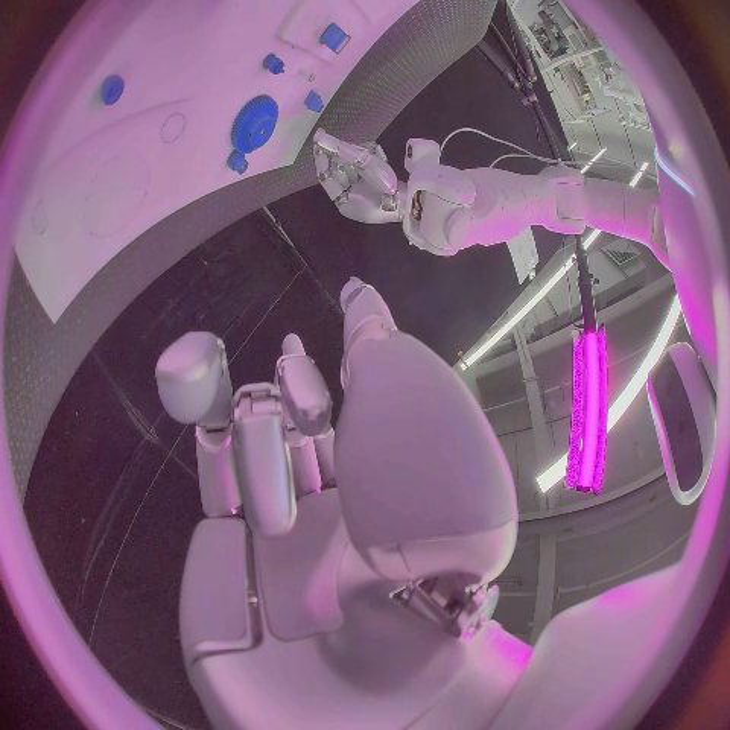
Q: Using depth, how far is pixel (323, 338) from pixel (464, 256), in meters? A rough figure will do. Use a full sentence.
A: The distance of pixel (323, 338) from pixel (464, 256) is about 0.85 meters.
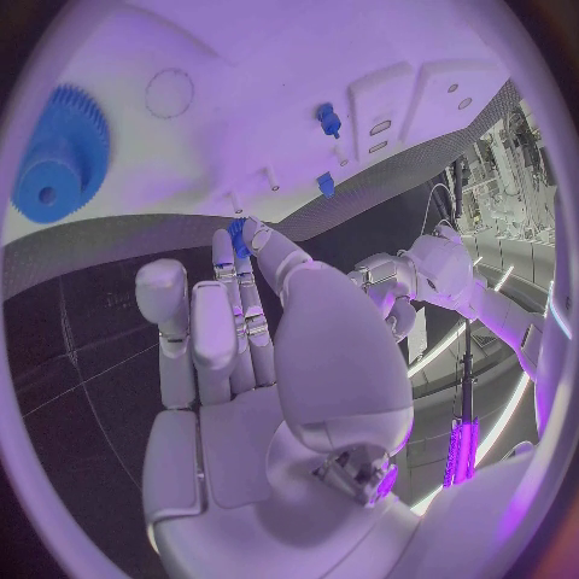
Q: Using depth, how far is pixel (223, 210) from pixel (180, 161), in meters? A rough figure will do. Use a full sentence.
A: The distance of pixel (223, 210) from pixel (180, 161) is about 0.09 meters.
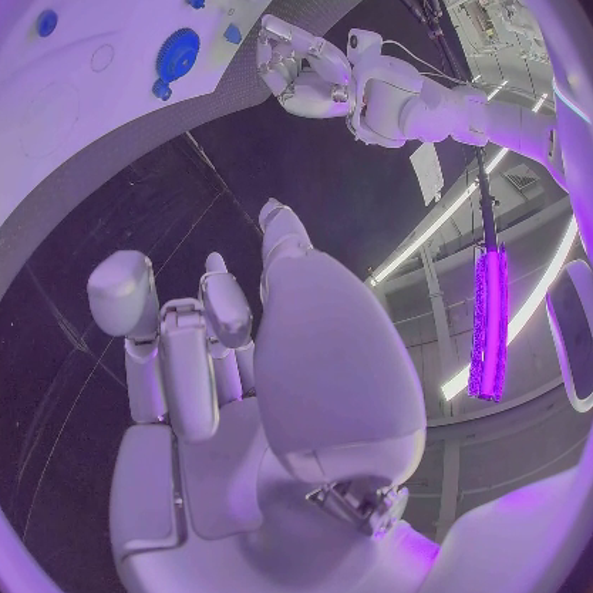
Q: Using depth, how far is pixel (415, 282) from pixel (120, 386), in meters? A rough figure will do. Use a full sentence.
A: The distance of pixel (415, 282) from pixel (120, 386) is about 3.58 meters.
